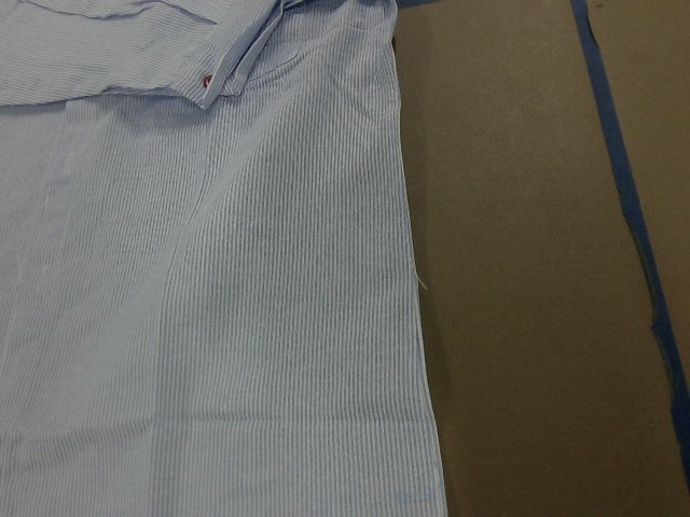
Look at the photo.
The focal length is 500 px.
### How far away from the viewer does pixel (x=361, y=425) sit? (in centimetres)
About 26.3 cm from the camera.

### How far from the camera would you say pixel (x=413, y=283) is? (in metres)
The camera is 0.283 m from pixel (x=413, y=283).

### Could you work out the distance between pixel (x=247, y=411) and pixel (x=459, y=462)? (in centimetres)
11.7 cm or so.

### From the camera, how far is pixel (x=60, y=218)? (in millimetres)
Maybe 358 mm.

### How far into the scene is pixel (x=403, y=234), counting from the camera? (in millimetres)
I'd estimate 296 mm.

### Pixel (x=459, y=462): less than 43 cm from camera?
Yes

